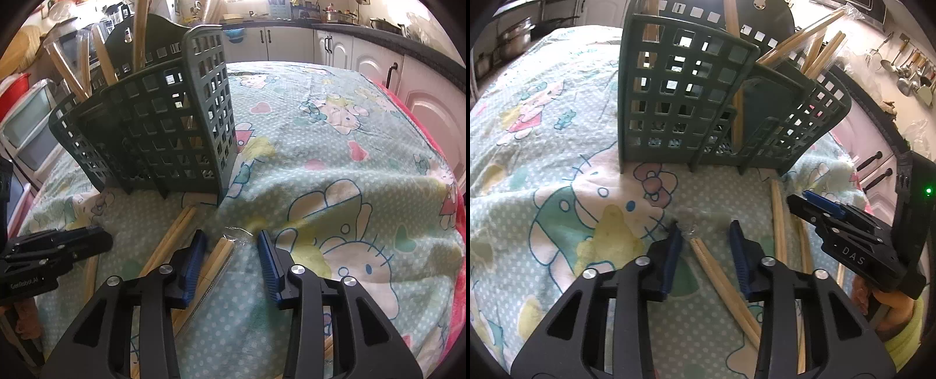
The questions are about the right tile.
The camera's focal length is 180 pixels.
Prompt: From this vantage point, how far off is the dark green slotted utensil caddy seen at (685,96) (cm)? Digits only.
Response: 9.1

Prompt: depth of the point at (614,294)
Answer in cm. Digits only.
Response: 6.4

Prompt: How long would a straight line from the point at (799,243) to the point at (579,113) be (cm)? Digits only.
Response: 24.5

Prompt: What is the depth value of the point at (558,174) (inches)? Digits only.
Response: 4.0

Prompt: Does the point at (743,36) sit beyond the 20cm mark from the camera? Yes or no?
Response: No.

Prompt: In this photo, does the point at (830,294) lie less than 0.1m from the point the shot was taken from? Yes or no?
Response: Yes.

